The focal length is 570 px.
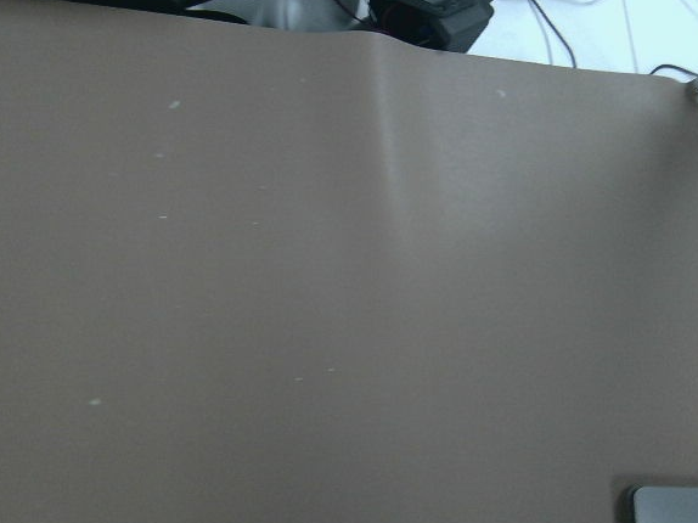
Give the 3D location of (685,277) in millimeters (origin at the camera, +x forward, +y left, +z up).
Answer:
(491, -290, -14)

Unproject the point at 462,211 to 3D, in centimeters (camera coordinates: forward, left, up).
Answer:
(45.8, -9.2, 4.1)

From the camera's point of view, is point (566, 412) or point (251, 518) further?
point (566, 412)

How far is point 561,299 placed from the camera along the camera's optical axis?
0.458 metres

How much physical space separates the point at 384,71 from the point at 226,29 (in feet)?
0.432

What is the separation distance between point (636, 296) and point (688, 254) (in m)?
0.071

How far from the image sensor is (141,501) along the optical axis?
13.94 inches

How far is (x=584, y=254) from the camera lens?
47.4cm

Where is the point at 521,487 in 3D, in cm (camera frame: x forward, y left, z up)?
(41.2, -12.6, -16.5)

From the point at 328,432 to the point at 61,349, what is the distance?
0.609 feet

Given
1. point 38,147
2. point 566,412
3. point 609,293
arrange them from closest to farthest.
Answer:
point 38,147 < point 566,412 < point 609,293

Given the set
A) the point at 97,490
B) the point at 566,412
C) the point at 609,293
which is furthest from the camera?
the point at 609,293

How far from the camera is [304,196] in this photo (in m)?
0.431

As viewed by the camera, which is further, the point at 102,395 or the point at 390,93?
the point at 390,93

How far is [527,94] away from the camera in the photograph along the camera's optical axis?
50.3cm

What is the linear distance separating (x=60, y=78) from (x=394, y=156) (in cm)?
25.6

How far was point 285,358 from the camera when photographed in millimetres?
397

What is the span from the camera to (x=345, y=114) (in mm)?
456

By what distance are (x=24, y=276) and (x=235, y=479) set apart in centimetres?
19.3

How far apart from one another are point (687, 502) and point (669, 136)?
12.52 inches

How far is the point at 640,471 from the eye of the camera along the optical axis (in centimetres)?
43.5

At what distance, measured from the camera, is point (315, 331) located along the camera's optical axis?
407 mm

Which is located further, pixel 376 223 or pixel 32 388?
pixel 376 223
